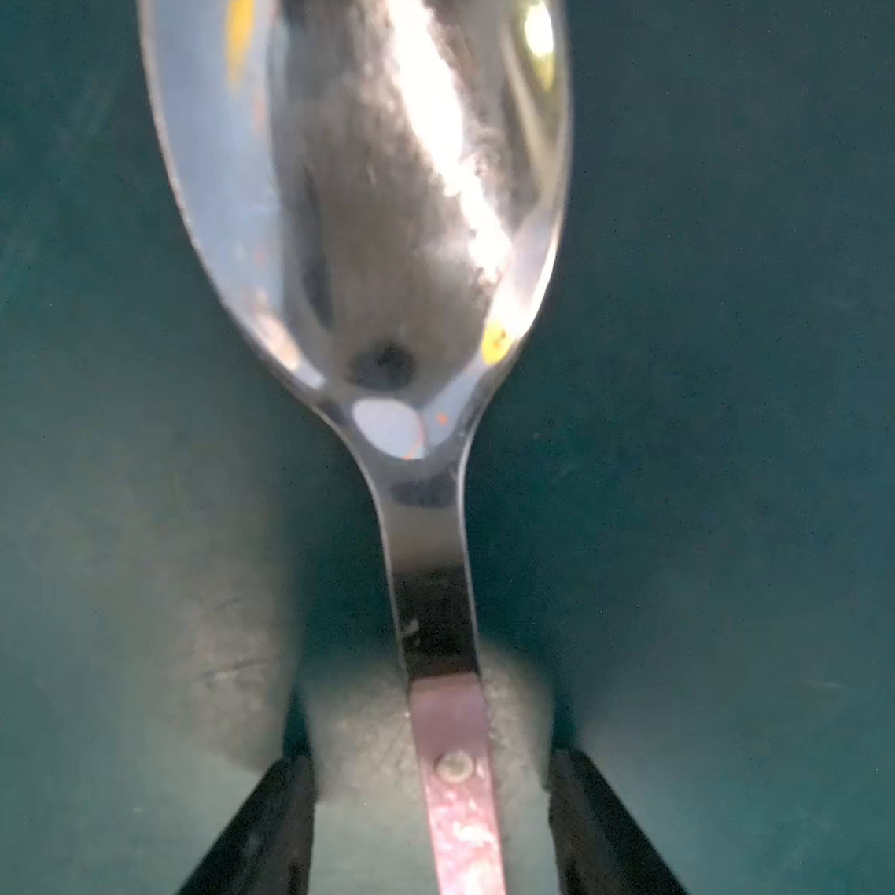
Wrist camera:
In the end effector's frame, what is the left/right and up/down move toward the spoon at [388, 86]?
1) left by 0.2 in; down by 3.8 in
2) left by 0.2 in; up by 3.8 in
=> 2
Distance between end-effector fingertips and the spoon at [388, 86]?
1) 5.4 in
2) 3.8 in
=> 2
